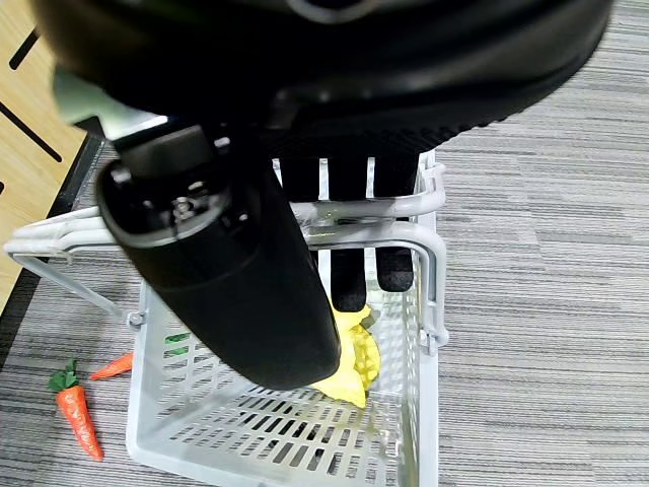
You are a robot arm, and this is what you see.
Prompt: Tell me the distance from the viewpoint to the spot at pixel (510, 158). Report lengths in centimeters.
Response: 84.5

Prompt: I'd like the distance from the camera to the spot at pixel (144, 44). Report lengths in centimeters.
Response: 4.0

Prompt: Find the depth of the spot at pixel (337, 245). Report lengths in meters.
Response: 0.121

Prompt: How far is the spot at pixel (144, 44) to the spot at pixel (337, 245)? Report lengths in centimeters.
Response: 9.0

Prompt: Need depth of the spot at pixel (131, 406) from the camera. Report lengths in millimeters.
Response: 283

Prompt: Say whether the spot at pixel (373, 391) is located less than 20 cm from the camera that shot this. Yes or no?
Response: no

